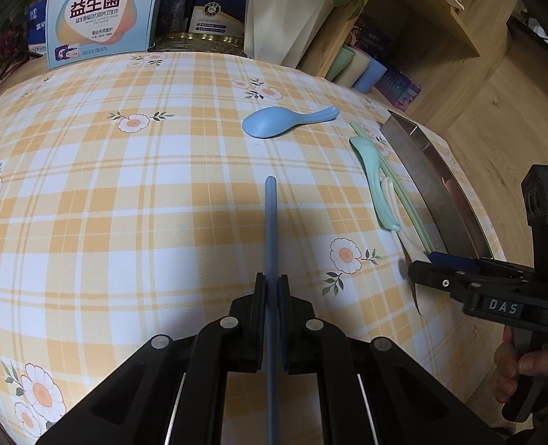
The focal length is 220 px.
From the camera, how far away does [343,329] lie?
0.432 ft

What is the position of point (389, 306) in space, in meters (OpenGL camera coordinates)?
(0.093, -0.067, -0.153)

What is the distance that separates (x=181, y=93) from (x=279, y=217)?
0.593 ft

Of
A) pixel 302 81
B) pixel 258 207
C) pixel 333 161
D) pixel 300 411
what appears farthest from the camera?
pixel 302 81

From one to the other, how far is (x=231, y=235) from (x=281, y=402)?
10.8 centimetres

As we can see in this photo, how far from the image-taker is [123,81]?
18.8 cm

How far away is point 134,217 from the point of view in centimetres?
12.2

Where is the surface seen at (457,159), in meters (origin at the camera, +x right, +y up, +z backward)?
(0.616, 0.211, -0.538)

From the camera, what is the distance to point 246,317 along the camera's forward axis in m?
0.09

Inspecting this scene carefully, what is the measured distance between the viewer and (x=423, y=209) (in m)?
0.25

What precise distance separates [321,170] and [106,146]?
0.644 ft

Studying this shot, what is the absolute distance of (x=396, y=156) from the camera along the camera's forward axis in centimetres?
29.8

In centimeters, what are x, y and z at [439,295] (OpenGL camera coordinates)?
(17.6, -7.8, -18.1)

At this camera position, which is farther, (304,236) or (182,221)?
(304,236)

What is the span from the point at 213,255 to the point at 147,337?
0.06m

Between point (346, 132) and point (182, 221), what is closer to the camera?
point (182, 221)

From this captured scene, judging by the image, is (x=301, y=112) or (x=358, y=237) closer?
(x=358, y=237)

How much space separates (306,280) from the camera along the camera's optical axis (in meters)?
0.14

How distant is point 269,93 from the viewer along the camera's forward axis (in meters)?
0.26

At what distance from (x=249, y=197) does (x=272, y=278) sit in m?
0.06

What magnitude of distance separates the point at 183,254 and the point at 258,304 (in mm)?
58

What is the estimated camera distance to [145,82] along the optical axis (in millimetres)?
197

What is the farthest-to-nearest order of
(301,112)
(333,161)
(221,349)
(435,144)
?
(435,144) → (301,112) → (333,161) → (221,349)
